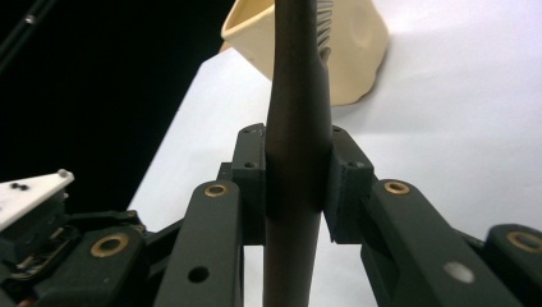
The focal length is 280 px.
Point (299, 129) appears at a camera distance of 8.3 centimeters.
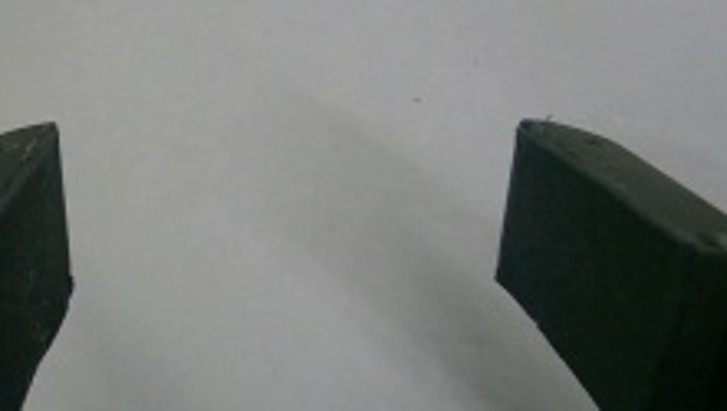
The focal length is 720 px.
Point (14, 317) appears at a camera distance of 7.8 centimeters.
